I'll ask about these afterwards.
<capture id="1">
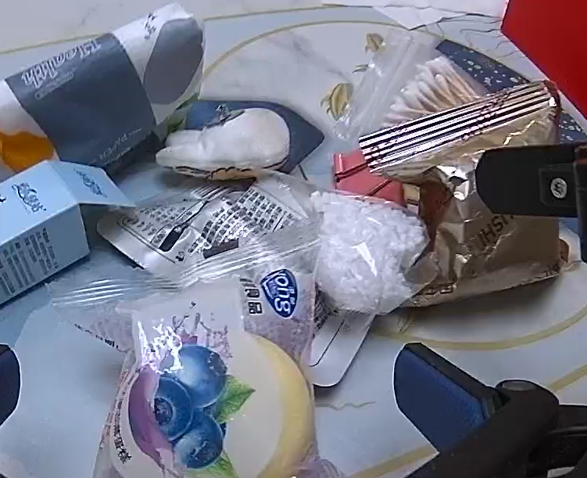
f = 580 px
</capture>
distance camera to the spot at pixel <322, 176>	27.4cm
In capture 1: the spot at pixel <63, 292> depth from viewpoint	21.3cm
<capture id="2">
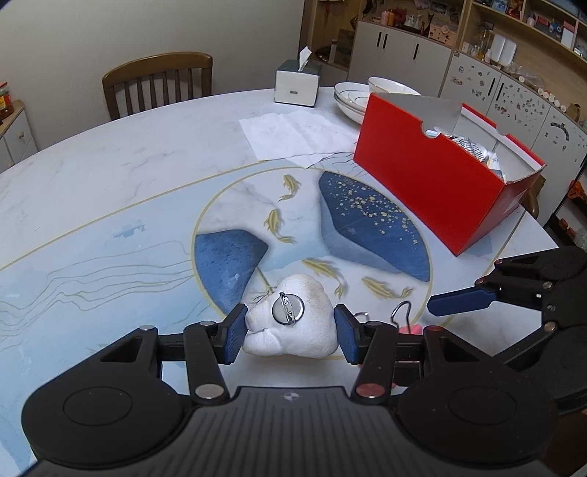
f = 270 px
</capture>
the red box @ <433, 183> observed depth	27.7cm
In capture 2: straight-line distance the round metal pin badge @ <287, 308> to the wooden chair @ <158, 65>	111.8cm
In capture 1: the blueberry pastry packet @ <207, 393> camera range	12.6cm
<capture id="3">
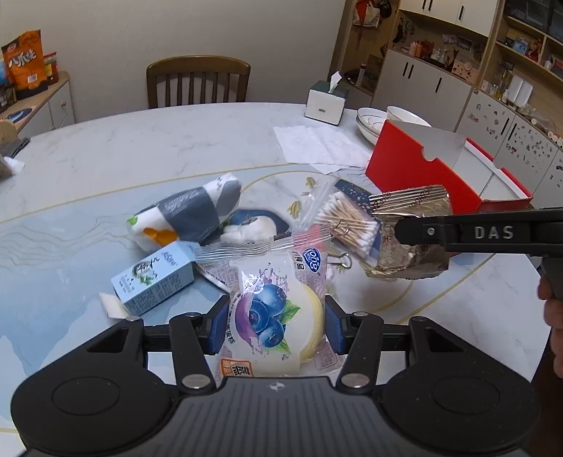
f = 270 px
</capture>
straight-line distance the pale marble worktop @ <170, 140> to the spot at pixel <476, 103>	214.6cm
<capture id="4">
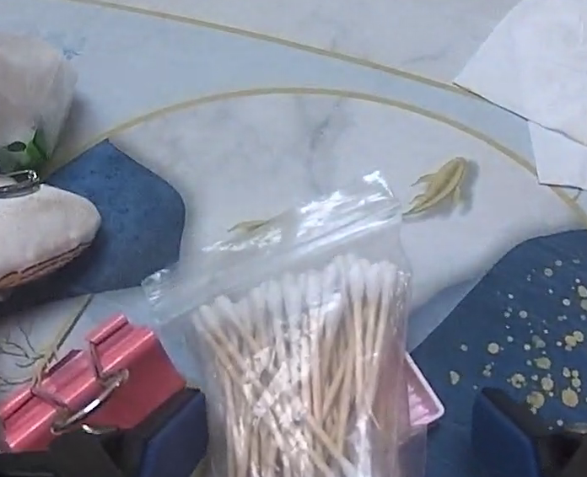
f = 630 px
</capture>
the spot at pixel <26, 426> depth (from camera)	14.8cm
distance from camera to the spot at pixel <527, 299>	20.2cm
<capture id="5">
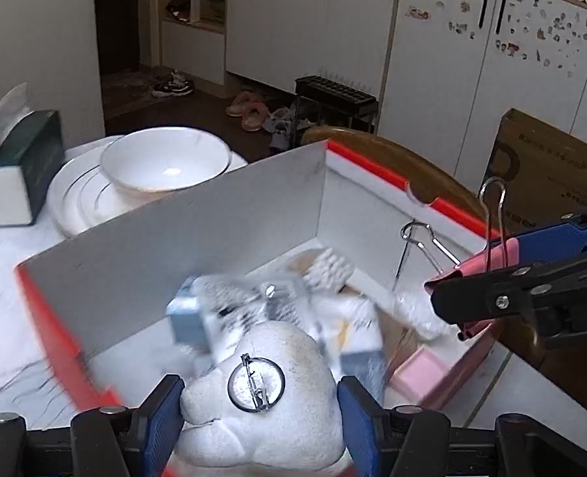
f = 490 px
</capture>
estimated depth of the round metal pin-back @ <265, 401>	14.1cm
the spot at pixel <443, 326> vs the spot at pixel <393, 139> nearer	the spot at pixel <443, 326>
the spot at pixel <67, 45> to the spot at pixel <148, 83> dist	180.3cm
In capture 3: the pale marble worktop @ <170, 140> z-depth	43.3cm
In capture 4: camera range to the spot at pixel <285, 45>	27.7cm
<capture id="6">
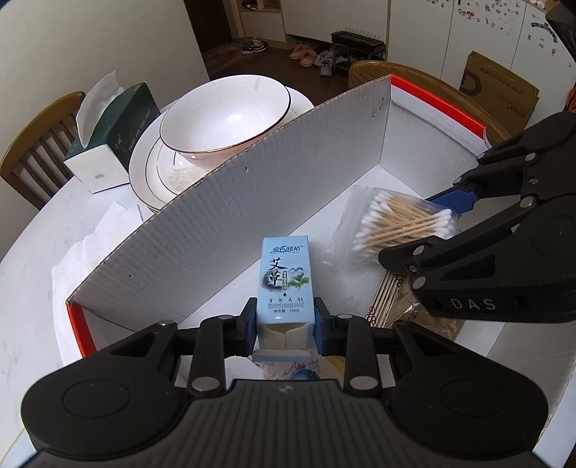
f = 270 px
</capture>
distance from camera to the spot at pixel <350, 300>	20.3cm
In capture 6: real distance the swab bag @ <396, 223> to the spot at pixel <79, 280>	32.1cm
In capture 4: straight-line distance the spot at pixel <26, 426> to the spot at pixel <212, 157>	12.5cm
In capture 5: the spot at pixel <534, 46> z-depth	151.2cm
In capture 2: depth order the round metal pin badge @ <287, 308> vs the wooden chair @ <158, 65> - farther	the wooden chair
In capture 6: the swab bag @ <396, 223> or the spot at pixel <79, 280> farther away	the spot at pixel <79, 280>
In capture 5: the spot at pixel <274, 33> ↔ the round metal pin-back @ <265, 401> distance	238.9cm
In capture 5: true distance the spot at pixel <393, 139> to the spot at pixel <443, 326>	182.5cm
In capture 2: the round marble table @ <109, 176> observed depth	31.2cm
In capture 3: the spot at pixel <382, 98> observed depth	235.7cm
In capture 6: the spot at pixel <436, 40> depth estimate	106.3cm
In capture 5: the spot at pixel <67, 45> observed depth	111.9cm
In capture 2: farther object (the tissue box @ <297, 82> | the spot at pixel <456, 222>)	the tissue box @ <297, 82>
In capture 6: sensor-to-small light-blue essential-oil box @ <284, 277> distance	14.8cm
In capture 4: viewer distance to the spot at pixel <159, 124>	24.6cm
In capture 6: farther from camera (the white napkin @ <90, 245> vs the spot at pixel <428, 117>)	the white napkin @ <90, 245>
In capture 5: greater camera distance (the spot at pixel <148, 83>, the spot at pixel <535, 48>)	the spot at pixel <148, 83>
